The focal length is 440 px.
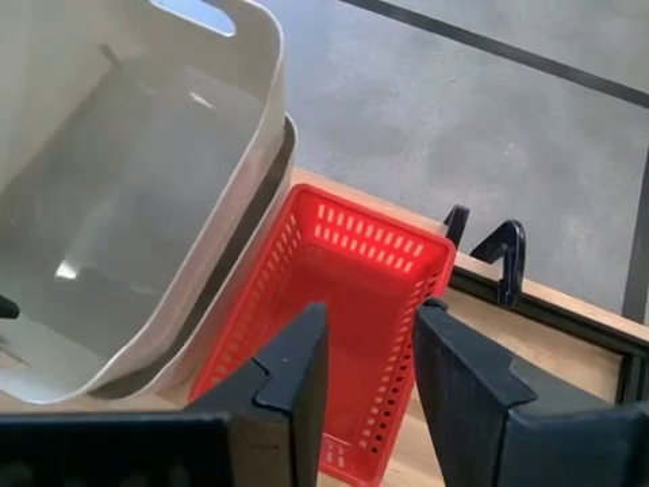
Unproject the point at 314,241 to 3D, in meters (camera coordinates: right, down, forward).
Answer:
(-0.007, -0.001, 0.328)

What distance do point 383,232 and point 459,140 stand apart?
1380mm

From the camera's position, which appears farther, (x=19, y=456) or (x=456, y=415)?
(x=456, y=415)

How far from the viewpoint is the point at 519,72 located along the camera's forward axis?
66.15 inches

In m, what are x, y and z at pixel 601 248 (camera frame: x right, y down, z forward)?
(0.921, 0.016, 1.435)

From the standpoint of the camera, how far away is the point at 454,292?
1.572ft

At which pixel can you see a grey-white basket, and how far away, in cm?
(264,232), 27.9 cm

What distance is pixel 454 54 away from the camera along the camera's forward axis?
1.699 m

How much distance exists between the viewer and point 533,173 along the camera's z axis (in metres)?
1.522

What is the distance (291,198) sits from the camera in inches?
11.25

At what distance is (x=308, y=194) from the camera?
0.951ft

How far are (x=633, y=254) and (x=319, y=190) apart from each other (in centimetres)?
154.2

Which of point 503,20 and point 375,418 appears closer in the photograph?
point 375,418

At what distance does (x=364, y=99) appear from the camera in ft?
5.233

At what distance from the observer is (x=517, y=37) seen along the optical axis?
1746mm

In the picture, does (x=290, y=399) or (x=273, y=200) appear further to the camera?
(x=273, y=200)

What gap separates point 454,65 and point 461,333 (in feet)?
5.916

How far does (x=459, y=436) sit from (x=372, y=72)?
1.715 metres
